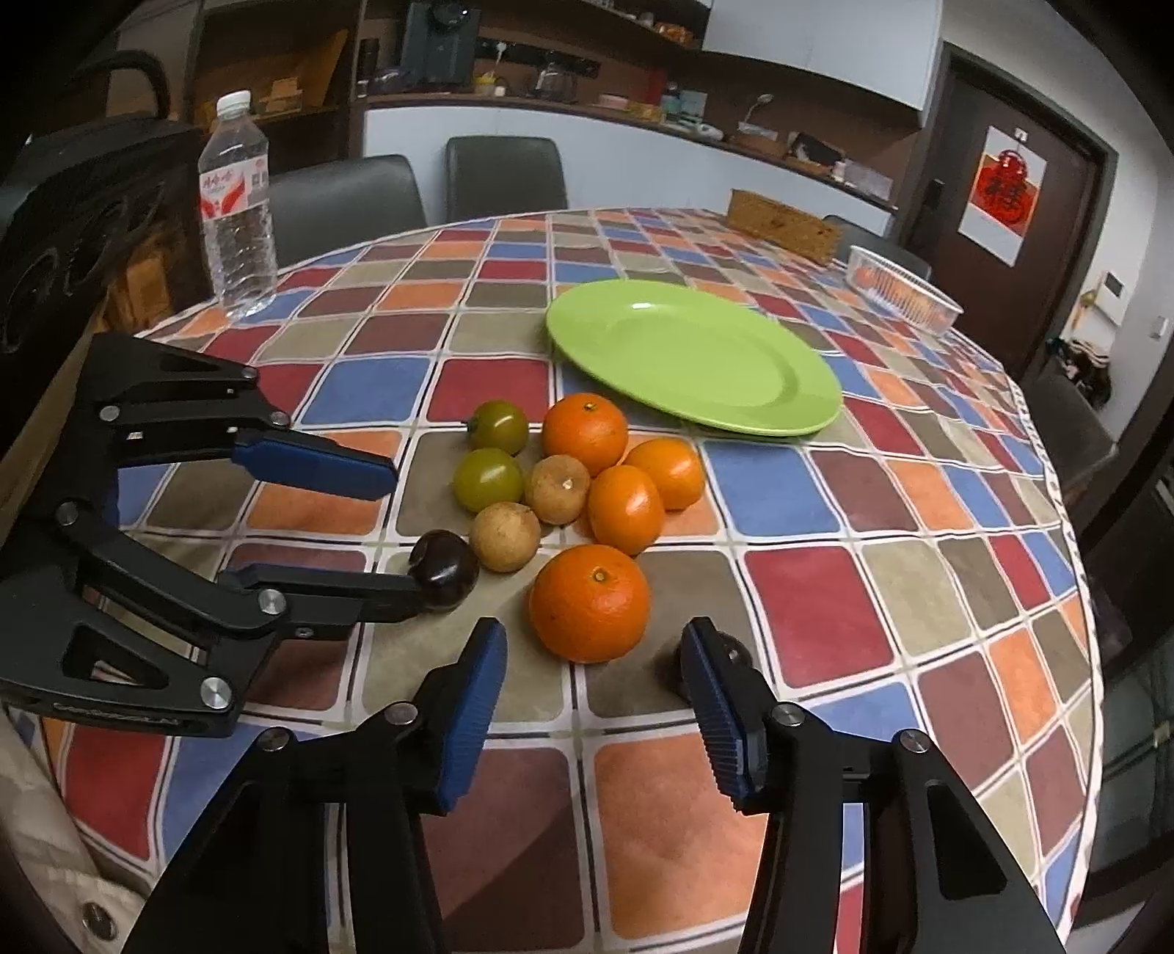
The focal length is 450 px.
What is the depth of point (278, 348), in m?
0.265
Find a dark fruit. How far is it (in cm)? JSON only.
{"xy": [442, 564], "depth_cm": 14.6}
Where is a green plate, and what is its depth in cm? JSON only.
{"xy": [687, 352], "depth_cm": 31.6}
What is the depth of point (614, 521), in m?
0.172
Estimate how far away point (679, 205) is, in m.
1.705
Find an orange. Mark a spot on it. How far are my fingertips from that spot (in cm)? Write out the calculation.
Where the fingertips would meet: pixel (597, 630), depth: about 12.9 cm
Orange: pixel (588, 597), depth: about 13.5 cm
Ahead = object depth - fingertip depth = 13.5 - 12.9 = 0.6 cm
Right of the fingertips: about -0.3 cm
Down from the fingertips: about -0.9 cm
Distance = sqrt(ahead^2 + right^2 + down^2) = sqrt(0.6^2 + (-0.3)^2 + (-0.9)^2) = 1.1 cm
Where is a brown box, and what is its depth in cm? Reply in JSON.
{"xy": [760, 216], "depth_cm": 79.8}
